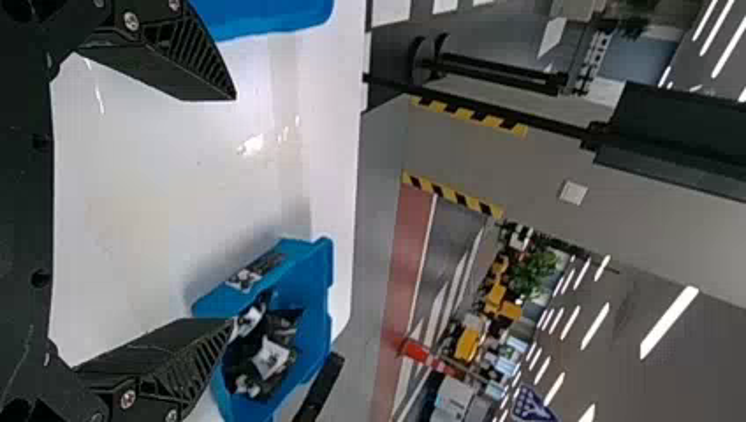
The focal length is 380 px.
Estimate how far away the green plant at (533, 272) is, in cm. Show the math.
Physical size ≈ 69.1 cm
Opposite edges: (520, 263), (543, 279)
Apparent size = √((543 - 520)² + (279 - 263)²) = 28 px
Distance from the camera = focal length × physical size / apparent size = 380 × 69.1 / 28 = 937.8 cm
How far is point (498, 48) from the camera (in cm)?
399.1
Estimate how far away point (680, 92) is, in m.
1.353
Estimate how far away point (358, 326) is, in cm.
339.3
